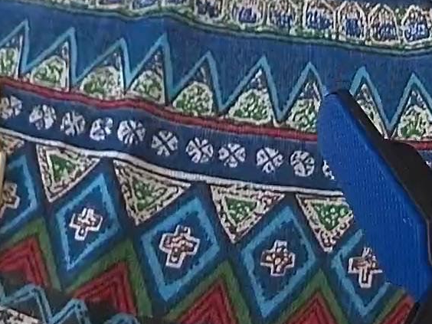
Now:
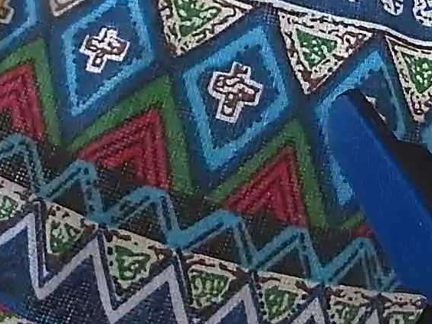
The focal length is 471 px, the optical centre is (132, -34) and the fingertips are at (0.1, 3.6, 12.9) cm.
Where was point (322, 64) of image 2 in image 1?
[245, 220]
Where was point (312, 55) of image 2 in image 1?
[237, 215]
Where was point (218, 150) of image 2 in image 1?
[169, 286]
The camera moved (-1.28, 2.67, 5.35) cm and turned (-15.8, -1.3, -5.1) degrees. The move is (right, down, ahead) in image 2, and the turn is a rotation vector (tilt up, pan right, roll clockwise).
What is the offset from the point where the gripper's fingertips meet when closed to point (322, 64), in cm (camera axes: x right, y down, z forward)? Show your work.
Same point in image 1: (245, 220)
Lens distortion: large, but it mostly cancels out here
With the camera's turn undone = (245, 220) rotated by (15.8, 1.3, 5.1) degrees = (229, 80)
Parallax in x = 229 - 322 = -93 px
Pixels from centre = 229 - 132 = 97 px
Depth = (focal length * move right - pixels from centre * move ahead) / parallax = (471 * (-1.28) - 97 * 5.35) / (-93) = (-602.88 - 518.95) / (-93) = -1121.83 / (-93) = 12.1 cm
Right of the camera ≈ 5.2 cm
Down from the camera ≈ 2.7 cm
Offset = (right, down, depth) - fingertips = (5.2, 2.7, 12.1) - (0.1, 3.6, 12.9) = (5.1, -0.9, -0.8) cm
Would the fingertips close on that exact spot? no
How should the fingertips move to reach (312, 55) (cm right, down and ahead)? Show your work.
Same point in image 1: (237, 215)
Lens distortion: large, but it mostly cancels out here
With the camera's turn undone = (237, 215) rotated by (15.8, 1.3, 5.1) degrees = (222, 75)
Parallax in x = 222 - 312 = -90 px
Pixels from centre = 222 - 132 = 90 px
Depth = (focal length * move right - pixels from centre * move ahead) / parallax = (471 * (-1.28) - 90 * 5.35) / (-90) = (-602.88 - 481.5) / (-90) = -1084.38 / (-90) = 12.0 cm
Right of the camera ≈ 4.9 cm
Down from the camera ≈ 2.4 cm
Offset = (right, down, depth) - fingertips = (4.9, 2.4, 12.0) - (0.1, 3.6, 12.9) = (4.8, -1.2, -0.9) cm
Would the fingertips close on that exact spot? maybe
